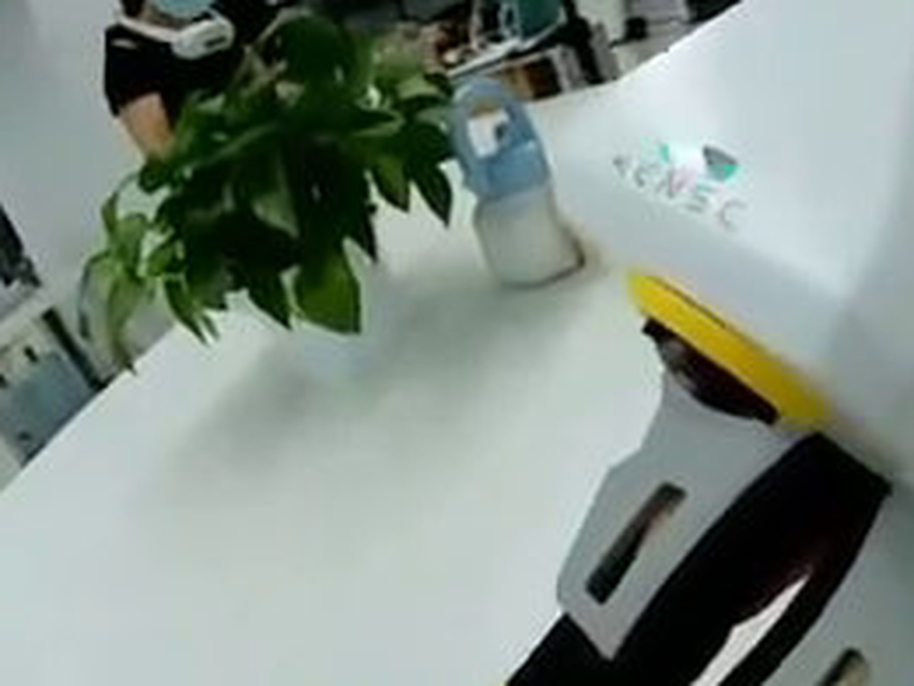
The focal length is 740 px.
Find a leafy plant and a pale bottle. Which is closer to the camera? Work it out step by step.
Leafy plant: pixel (278, 176), depth ≈ 51.4 cm
Pale bottle: pixel (513, 190), depth ≈ 67.2 cm
Depths: 51.4 < 67.2
Closer to the camera: leafy plant
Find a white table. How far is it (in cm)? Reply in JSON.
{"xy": [257, 617], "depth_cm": 44.4}
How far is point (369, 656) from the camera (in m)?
0.389
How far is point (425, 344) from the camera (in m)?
0.691
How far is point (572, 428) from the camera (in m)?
0.502
